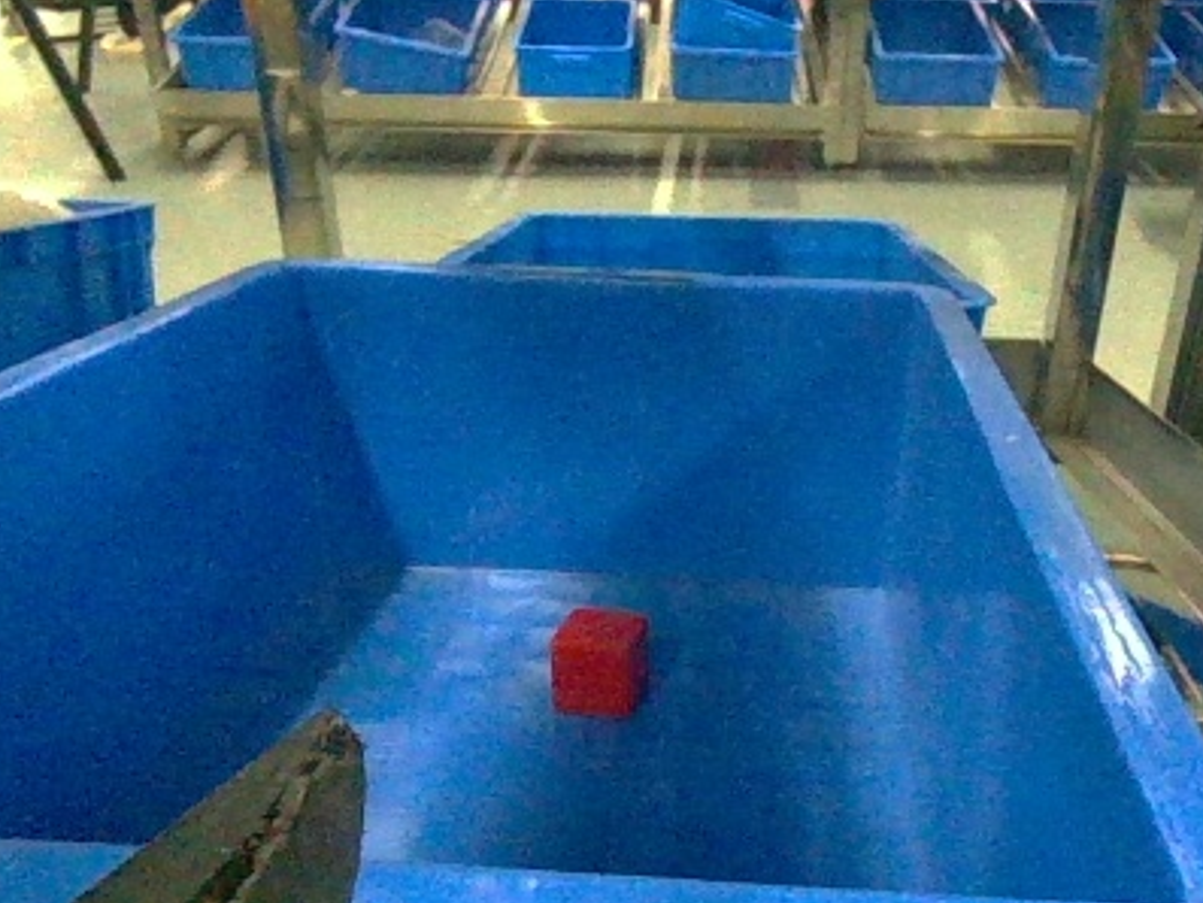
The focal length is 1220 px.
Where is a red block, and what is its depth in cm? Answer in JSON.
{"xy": [601, 640], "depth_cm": 52.9}
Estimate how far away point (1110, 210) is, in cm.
99.5
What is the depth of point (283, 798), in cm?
8.4
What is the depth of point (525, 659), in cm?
58.4
